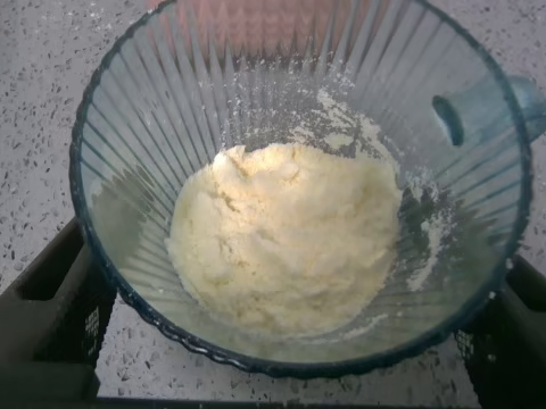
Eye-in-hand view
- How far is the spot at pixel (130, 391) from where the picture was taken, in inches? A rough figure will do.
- The camera is 6 inches from the spot at pixel (130, 391).
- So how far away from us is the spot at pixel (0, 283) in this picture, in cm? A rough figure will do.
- Estimated at 16 centimetres.
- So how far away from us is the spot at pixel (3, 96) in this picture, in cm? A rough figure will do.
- The depth is 19 centimetres.
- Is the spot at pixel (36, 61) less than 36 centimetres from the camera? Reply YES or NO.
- YES
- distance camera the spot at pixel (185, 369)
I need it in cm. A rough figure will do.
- About 15 centimetres.
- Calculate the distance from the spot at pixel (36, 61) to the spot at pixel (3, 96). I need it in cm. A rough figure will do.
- Roughly 3 centimetres in a straight line.
